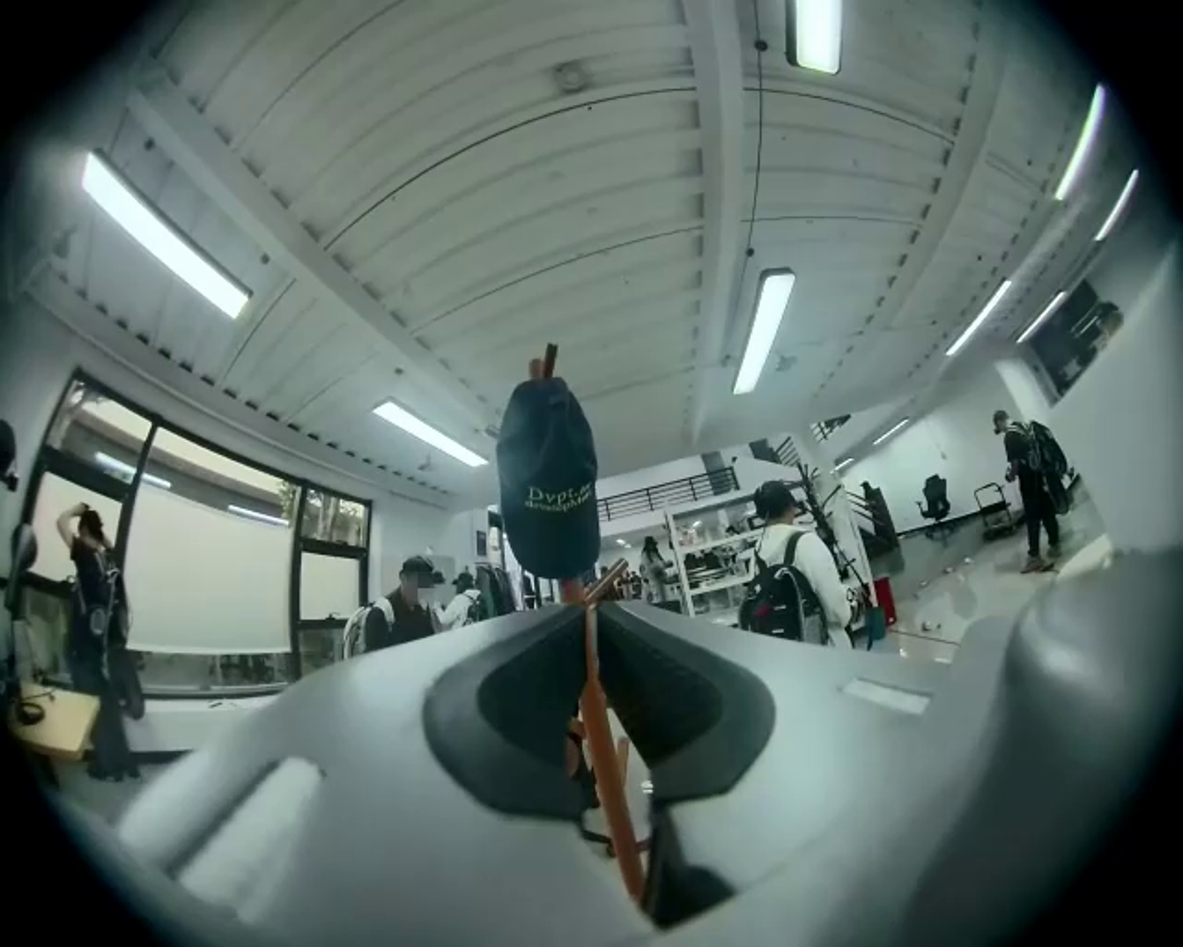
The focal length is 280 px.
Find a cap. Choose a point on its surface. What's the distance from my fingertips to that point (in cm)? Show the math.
Where the fingertips would meet: at (610, 599), depth ~ 11.0 cm
Cap: at (548, 468), depth ~ 28.9 cm
Ahead = object depth - fingertip depth = 28.9 - 11.0 = 17.9 cm
Right of the fingertips ~ -5.3 cm
Down from the fingertips ~ -5.5 cm
Total distance = sqrt(ahead**2 + right**2 + down**2) = sqrt(17.9**2 + (-5.3)**2 + (-5.5)**2) = 19.5 cm
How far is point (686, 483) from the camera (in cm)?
762.7
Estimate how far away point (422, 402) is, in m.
2.10
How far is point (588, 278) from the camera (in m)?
1.41
